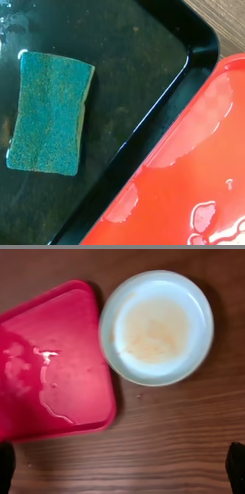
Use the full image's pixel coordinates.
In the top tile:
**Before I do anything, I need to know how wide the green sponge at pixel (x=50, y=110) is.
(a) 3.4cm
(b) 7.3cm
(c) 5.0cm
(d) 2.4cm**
c

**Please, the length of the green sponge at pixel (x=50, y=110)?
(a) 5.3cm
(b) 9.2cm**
b

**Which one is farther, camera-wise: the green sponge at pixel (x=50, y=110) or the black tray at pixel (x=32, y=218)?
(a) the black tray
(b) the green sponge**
a

